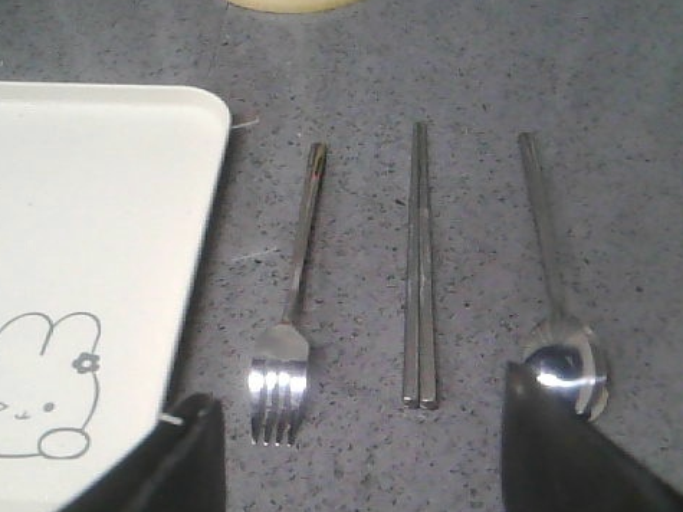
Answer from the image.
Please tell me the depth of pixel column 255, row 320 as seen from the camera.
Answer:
13.1in.
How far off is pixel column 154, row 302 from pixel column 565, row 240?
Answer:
8.1in.
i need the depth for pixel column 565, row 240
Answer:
14.1in.
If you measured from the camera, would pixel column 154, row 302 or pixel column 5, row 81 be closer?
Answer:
Pixel column 154, row 302.
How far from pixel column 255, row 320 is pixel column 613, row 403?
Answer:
6.4in.
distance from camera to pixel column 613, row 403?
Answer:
11.8in.
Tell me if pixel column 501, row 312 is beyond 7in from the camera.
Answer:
Yes.
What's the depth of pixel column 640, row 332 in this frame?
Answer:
12.7in.
